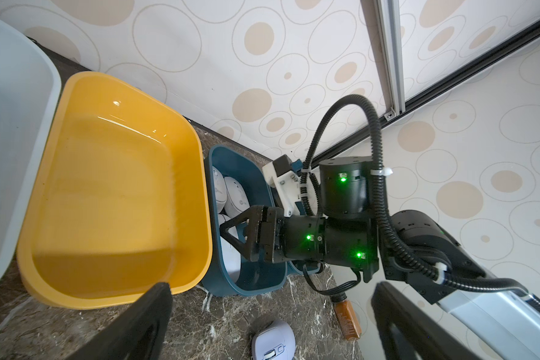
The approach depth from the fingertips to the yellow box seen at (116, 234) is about 0.122 metres.
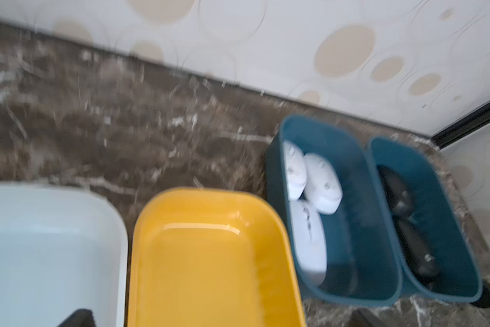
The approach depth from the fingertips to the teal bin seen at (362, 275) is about 0.208 metres.
